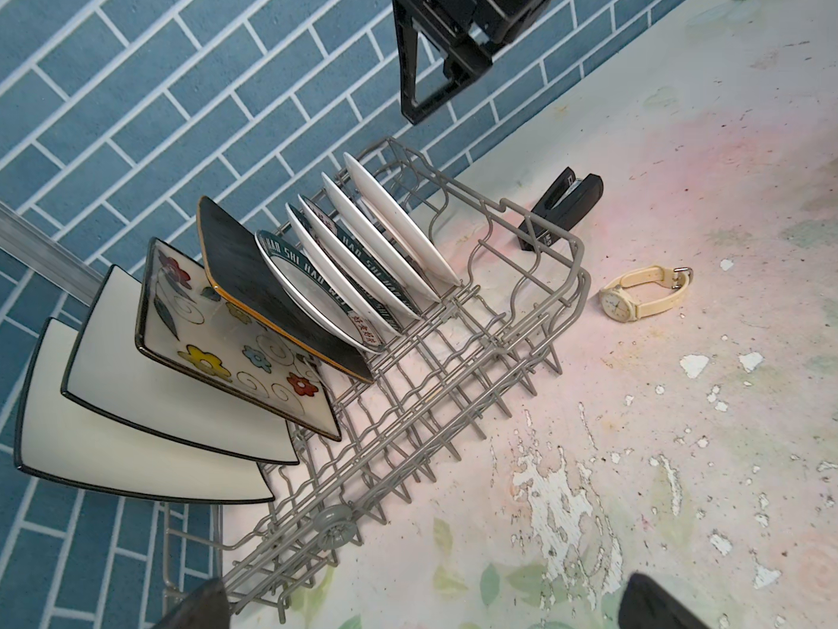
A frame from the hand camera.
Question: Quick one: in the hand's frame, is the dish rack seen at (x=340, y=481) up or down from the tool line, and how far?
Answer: For the arm to point straight at the dish rack seen at (x=340, y=481), its up/down shift in gripper coordinates is 181 millimetres down.

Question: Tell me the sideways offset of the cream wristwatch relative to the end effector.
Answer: The side-to-side move that centers the gripper on the cream wristwatch is 175 millimetres to the right.

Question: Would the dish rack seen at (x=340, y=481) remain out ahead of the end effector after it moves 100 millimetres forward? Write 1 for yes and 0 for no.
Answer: 1

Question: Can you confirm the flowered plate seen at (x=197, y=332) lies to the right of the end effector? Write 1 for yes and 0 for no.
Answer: 0

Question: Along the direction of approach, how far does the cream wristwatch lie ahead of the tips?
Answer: The forward distance from the fingertips along the tool axis to the cream wristwatch is 271 millimetres.

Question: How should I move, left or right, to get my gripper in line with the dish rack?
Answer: With respect to the fingers, the dish rack is located on the left.

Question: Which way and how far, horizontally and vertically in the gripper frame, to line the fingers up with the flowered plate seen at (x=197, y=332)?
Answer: Aligning the claw with the flowered plate seen at (x=197, y=332) in the gripper's own frame takes 205 millimetres to the left and 58 millimetres down.

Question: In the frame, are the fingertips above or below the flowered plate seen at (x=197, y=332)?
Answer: The fingertips appear below the flowered plate seen at (x=197, y=332) in the frame.

